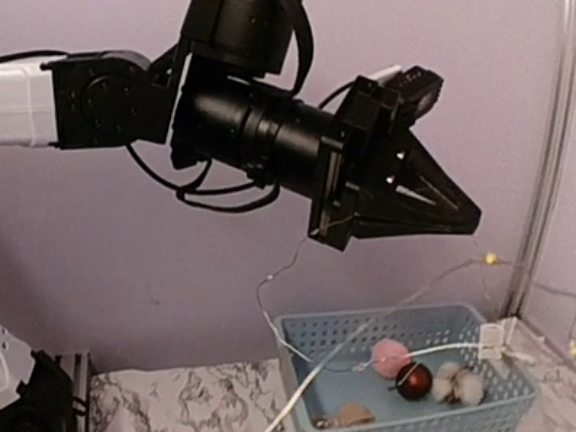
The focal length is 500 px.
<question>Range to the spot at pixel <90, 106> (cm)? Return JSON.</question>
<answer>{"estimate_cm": 28.0}</answer>
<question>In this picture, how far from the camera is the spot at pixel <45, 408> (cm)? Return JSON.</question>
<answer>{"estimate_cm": 38.2}</answer>
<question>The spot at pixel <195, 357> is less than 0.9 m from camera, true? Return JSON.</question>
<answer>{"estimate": true}</answer>
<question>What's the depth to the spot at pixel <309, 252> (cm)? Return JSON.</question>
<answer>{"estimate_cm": 70.0}</answer>
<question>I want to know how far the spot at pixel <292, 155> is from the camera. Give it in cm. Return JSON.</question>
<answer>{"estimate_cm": 29.9}</answer>
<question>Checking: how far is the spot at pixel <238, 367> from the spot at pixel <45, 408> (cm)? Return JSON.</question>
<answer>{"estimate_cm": 32.1}</answer>
